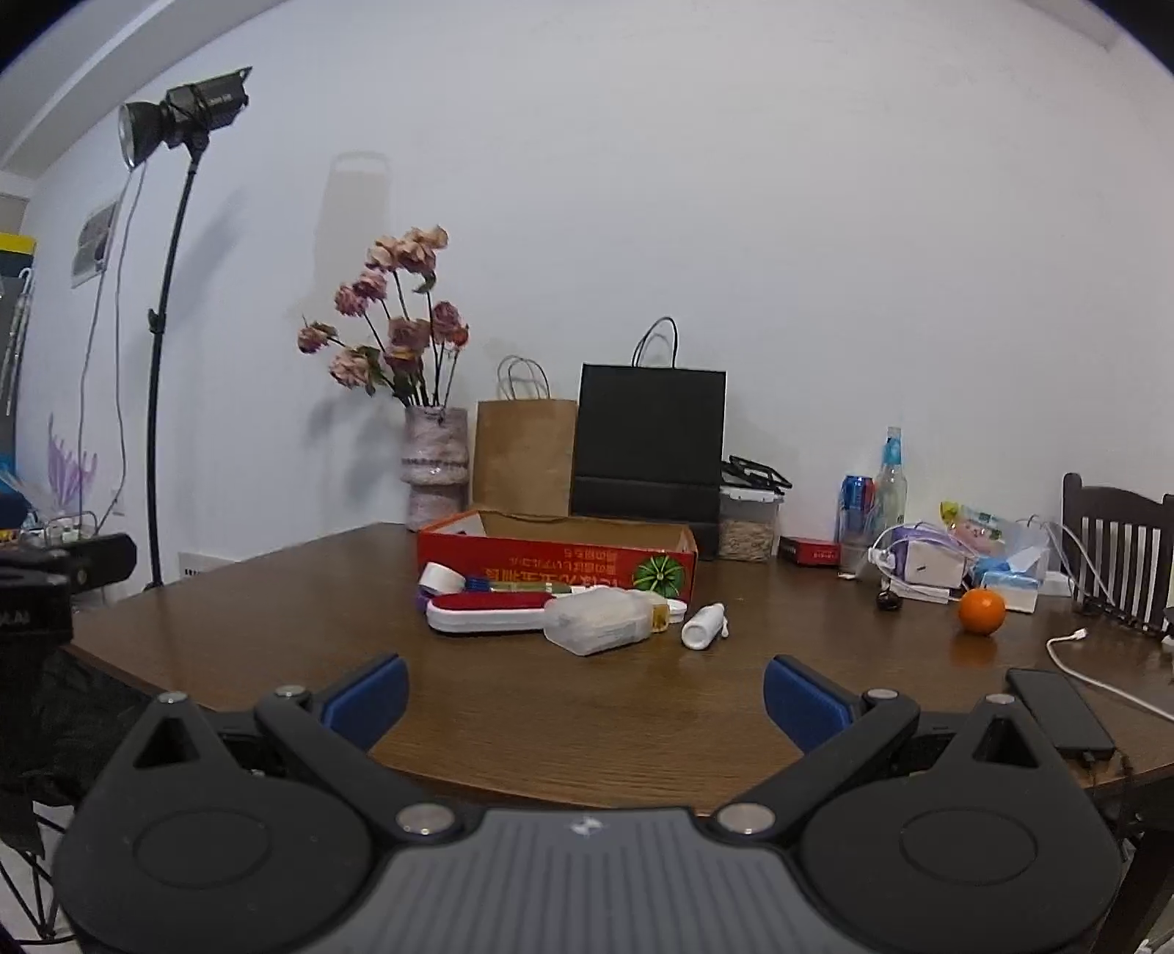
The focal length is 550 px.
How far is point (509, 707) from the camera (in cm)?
37.3
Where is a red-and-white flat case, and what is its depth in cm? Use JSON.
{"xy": [489, 613], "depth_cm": 50.3}
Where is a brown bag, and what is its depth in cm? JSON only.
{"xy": [525, 456], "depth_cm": 101.7}
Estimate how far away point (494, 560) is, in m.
0.632
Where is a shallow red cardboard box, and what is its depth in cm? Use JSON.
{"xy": [558, 562], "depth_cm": 62.5}
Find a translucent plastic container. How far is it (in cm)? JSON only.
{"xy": [599, 622], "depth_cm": 48.3}
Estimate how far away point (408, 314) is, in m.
1.087
